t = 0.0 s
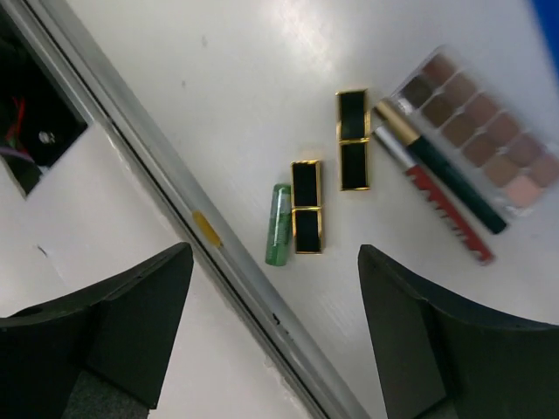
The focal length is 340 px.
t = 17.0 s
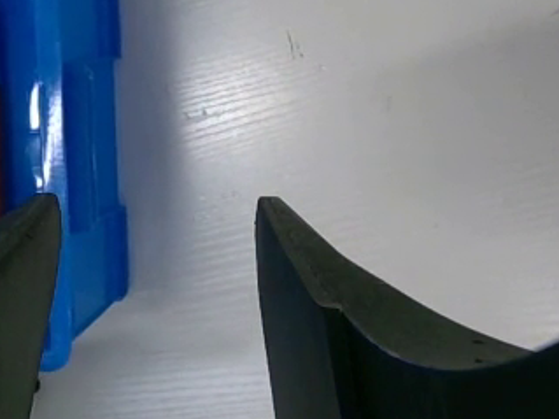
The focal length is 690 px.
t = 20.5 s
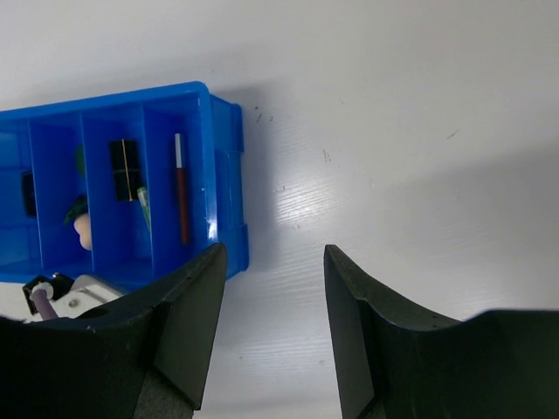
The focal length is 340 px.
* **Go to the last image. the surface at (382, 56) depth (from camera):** 13 inches
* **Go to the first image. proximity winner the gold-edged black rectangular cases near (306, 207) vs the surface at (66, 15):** The gold-edged black rectangular cases near (306, 207)
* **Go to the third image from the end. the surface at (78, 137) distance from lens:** 13 inches
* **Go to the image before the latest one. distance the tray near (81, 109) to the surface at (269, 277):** 8 inches
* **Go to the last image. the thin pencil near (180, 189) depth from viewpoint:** 16 inches
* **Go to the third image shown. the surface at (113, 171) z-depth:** 16 inches
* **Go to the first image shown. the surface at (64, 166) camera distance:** 13 inches
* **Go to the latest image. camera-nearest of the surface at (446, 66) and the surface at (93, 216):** The surface at (446, 66)
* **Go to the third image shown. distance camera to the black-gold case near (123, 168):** 16 inches
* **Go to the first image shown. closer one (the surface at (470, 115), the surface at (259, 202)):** The surface at (470, 115)
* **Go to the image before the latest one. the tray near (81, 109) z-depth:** 12 inches
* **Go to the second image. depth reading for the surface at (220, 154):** 14 inches
